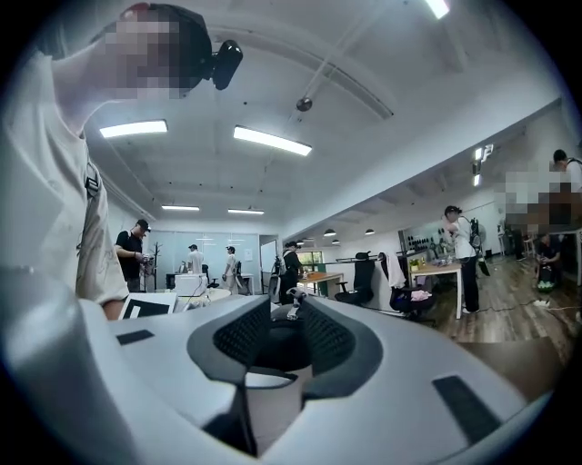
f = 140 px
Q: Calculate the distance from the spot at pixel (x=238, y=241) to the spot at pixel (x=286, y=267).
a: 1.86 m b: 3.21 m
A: b
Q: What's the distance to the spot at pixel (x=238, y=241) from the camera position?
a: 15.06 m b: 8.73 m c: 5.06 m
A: c
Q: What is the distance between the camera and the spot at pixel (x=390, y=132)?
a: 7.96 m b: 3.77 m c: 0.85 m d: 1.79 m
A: d
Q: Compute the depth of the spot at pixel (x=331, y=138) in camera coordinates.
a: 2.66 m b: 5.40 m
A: a
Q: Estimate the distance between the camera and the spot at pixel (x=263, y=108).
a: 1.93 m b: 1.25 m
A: a
